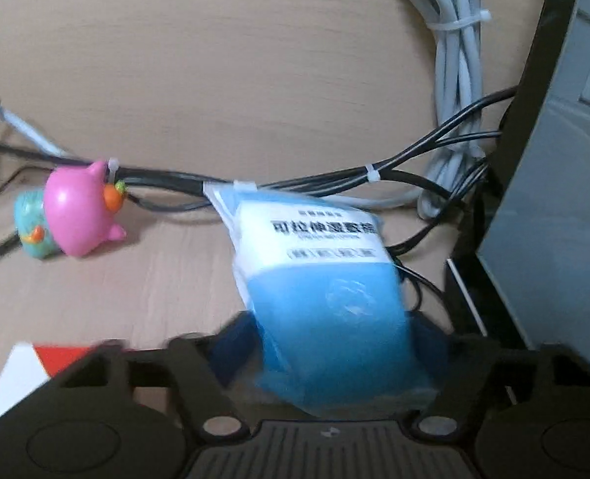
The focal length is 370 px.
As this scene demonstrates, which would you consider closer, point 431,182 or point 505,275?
point 505,275

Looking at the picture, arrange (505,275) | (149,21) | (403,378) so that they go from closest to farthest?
(403,378), (505,275), (149,21)

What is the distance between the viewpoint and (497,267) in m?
0.16

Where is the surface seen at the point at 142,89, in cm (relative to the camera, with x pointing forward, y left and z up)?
(19.9, 9.5, 9.0)

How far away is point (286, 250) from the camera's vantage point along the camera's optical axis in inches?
4.72

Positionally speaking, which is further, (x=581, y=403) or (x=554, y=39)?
(x=554, y=39)

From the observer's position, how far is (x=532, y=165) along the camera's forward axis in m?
0.14

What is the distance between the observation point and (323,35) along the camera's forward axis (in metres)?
0.19

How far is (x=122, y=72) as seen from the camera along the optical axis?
0.19 m

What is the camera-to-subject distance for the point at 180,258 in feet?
0.62

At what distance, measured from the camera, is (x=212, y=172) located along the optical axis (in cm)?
23.6

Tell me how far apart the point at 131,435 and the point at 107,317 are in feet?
0.39

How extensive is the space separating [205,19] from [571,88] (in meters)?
0.19

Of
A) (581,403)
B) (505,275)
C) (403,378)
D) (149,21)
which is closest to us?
(581,403)

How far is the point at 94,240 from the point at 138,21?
12.6 centimetres

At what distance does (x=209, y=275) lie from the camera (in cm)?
18.5

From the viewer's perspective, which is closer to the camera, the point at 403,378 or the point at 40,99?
the point at 403,378

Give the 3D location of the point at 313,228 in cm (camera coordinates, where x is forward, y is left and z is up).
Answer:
(12.7, -0.7, 0.4)

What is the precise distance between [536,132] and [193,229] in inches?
7.45

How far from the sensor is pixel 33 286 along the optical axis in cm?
15.9

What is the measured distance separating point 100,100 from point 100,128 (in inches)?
0.76

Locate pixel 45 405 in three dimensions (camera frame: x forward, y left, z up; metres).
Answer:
(0.055, 0.051, -0.033)

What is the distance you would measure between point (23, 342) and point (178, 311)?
8.2 cm
